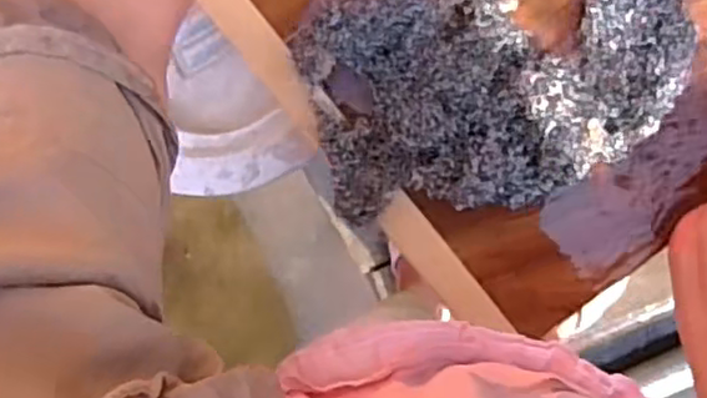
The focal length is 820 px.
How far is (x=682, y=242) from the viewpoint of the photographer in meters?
0.430

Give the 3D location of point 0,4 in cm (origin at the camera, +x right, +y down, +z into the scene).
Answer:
(-11.5, -6.4, 27.5)

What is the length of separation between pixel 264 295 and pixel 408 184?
38.37 inches

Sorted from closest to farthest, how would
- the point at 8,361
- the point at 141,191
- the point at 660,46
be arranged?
the point at 8,361, the point at 141,191, the point at 660,46

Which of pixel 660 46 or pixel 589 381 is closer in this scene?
pixel 589 381

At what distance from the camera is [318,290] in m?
1.440

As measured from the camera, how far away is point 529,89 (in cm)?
42.1

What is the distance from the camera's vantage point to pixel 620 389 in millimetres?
305

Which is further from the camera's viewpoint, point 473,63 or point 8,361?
point 473,63

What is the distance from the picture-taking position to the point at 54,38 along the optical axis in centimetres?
27.3

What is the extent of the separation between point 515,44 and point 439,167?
7.8 cm

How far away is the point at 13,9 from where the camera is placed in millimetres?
274

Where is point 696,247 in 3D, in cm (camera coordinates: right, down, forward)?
(18.1, 2.5, 41.9)

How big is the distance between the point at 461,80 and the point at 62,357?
0.286m

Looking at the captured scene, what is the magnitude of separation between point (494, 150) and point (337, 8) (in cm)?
11.4

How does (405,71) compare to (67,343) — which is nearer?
(67,343)

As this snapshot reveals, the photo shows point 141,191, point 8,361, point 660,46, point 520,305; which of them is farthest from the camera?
point 520,305

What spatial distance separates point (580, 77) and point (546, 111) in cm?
3.6

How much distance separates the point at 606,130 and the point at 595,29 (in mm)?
55

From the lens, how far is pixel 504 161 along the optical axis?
433mm

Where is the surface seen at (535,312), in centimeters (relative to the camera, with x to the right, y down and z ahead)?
(10.6, 6.6, 46.6)

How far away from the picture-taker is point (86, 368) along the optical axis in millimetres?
200

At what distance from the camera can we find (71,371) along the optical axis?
0.197 m
